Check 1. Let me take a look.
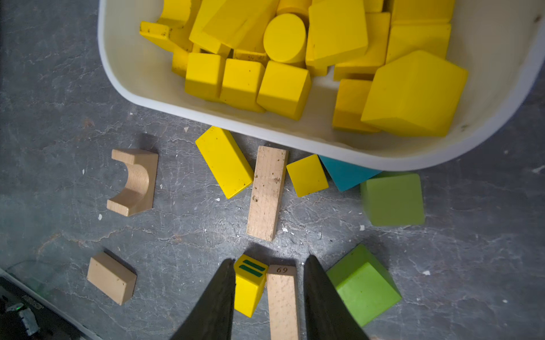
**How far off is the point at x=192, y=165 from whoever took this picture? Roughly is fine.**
0.20 metres

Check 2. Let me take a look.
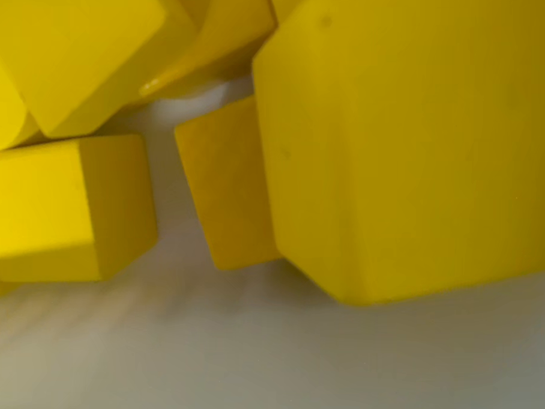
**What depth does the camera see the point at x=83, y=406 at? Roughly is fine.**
0.07 metres

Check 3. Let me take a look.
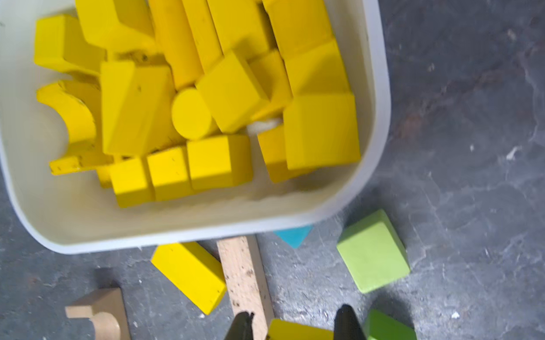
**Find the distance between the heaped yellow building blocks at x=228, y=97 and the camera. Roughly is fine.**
0.17 metres

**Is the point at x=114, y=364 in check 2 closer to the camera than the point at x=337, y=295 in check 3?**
yep

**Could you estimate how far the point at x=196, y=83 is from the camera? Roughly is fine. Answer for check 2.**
0.09 metres

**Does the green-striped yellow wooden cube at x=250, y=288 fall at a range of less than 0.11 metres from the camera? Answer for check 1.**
nope

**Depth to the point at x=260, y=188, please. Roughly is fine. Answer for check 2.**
0.08 metres

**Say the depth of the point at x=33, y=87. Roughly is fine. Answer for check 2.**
0.07 metres

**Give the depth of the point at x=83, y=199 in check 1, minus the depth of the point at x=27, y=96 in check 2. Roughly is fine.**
0.18 metres

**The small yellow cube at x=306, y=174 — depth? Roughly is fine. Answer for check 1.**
0.14 metres

